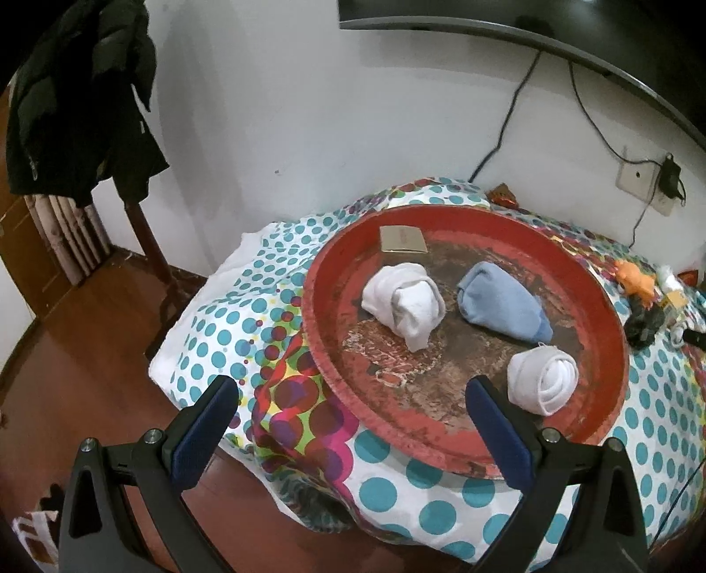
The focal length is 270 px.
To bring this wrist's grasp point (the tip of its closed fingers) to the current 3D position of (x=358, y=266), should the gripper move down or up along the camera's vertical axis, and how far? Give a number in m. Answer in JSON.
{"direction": "up", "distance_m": 0.071}

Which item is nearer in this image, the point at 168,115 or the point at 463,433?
the point at 463,433

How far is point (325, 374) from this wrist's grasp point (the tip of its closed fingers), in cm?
3.7

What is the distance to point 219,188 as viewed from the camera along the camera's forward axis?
714mm

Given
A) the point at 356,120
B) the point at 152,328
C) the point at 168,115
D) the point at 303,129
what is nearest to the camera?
the point at 356,120

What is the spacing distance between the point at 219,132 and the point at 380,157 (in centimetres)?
45.7

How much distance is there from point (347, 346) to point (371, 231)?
151 millimetres

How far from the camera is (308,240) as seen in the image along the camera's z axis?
0.585 m

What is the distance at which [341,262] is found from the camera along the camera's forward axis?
28.6 centimetres

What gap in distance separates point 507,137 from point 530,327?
357mm

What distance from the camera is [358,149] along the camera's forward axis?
0.488 meters

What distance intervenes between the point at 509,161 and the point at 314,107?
0.393 meters

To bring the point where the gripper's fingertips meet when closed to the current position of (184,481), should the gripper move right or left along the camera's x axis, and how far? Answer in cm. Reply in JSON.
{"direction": "left", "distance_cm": 4.9}

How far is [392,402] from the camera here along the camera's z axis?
0.185m

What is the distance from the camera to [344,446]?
164mm

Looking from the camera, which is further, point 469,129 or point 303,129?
point 303,129

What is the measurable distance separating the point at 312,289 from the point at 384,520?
181mm

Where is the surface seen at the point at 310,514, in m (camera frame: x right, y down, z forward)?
(-0.071, 0.376, 0.359)

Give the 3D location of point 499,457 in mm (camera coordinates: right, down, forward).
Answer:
(50, 54, 70)

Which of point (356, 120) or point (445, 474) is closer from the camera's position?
point (445, 474)

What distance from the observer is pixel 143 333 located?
104.8 cm

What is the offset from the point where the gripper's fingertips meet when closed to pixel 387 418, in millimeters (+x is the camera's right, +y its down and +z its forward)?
(25, 49, 45)

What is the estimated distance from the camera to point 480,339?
0.221 meters

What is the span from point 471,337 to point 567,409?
0.114 m

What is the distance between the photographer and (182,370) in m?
0.348

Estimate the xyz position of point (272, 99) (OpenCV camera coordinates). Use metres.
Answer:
(-0.175, -0.442, 0.464)

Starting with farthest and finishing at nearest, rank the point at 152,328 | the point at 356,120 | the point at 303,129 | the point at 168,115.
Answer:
the point at 152,328 > the point at 168,115 > the point at 303,129 > the point at 356,120
